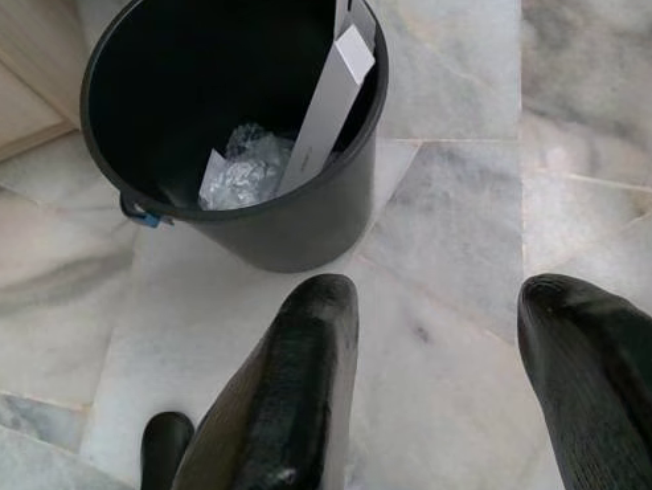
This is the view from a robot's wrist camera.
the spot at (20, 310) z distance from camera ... 75.9 cm
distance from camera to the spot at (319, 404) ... 6.0 cm
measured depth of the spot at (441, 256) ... 69.0 cm
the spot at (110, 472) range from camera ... 66.9 cm
